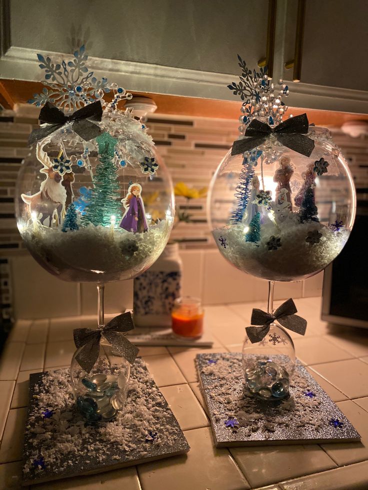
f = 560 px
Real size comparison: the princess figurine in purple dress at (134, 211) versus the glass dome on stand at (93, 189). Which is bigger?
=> glass dome on stand
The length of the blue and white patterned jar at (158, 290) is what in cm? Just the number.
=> 18.5
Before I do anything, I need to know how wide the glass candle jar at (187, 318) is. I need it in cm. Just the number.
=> 6.2
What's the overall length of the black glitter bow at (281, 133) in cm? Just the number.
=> 10.9
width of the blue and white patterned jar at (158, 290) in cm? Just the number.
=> 9.8
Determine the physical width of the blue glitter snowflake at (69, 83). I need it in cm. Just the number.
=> 10.3
